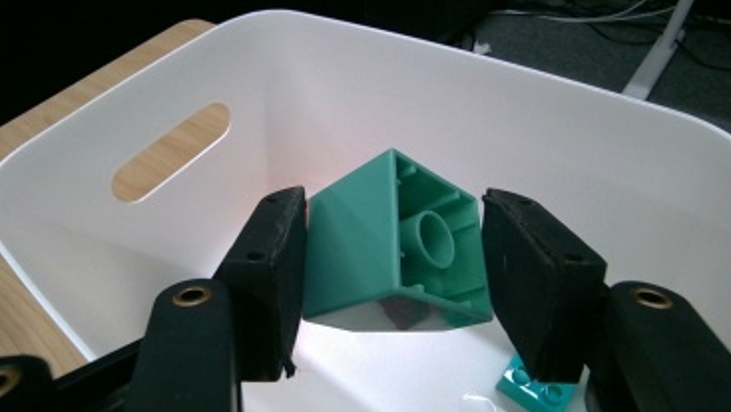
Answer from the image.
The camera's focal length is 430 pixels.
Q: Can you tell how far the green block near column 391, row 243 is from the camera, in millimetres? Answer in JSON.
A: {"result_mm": 86}
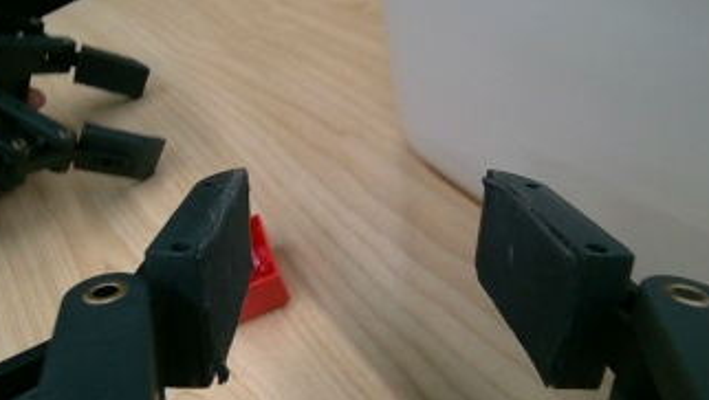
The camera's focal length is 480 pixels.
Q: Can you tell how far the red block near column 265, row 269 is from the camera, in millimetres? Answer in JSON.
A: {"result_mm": 175}
